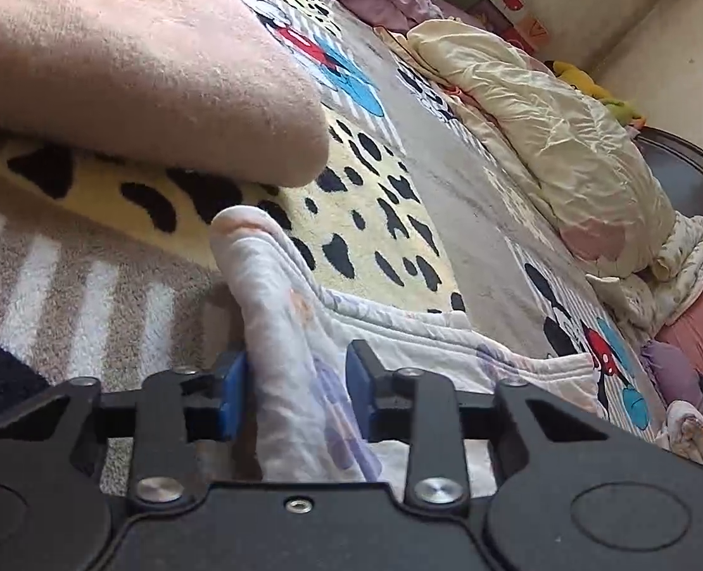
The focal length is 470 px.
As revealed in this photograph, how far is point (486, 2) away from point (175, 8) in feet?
5.245

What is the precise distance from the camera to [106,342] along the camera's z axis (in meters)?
0.139

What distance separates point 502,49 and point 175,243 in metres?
1.058

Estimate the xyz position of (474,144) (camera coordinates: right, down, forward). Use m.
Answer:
(0.238, -0.262, 0.850)

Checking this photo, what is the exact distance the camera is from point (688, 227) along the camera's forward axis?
1.076m

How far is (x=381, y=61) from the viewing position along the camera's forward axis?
2.590ft

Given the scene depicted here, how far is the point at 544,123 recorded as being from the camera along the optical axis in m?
0.894

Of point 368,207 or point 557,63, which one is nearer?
point 368,207

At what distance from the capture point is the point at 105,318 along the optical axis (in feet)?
0.472

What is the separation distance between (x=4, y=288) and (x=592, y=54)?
2.203 metres

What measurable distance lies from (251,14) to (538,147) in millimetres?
762

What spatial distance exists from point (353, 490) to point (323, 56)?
559 mm

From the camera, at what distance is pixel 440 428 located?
0.082 meters

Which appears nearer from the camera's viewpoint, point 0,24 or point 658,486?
point 658,486

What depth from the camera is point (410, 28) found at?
1.077 meters

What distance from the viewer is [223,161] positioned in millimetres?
213

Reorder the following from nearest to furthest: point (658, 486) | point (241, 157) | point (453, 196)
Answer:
point (658, 486), point (241, 157), point (453, 196)

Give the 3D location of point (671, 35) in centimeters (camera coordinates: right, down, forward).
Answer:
(138.7, -98.6, 143.0)

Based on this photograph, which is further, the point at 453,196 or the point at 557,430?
the point at 453,196

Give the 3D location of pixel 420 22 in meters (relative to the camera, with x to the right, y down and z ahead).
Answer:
(0.197, -0.684, 1.097)

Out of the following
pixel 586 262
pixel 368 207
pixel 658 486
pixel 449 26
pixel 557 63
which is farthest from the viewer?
pixel 557 63

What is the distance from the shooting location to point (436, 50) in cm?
97.4

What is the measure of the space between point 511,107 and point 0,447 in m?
1.034
